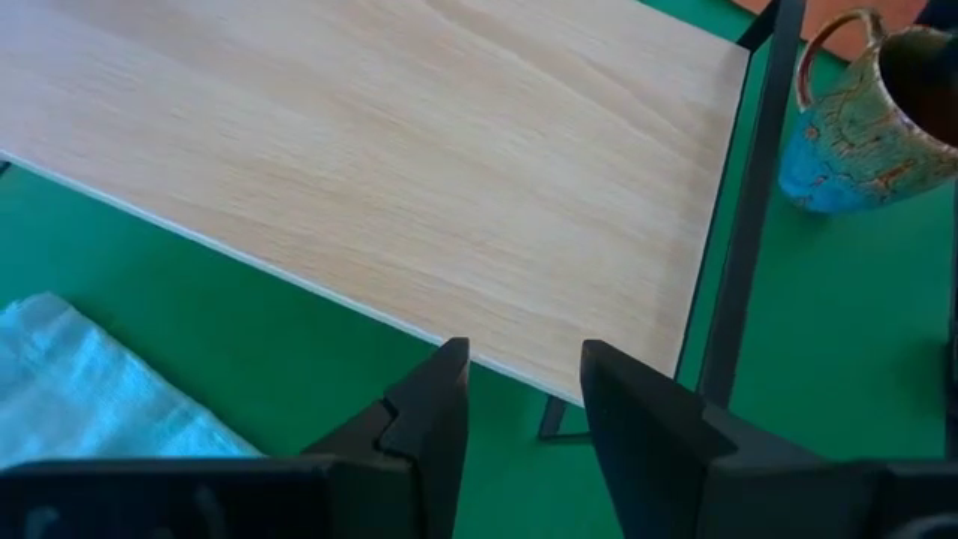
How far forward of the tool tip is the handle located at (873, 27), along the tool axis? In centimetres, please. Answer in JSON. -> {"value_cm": 27.0}
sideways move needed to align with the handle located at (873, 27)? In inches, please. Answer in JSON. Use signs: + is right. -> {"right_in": 10.1}
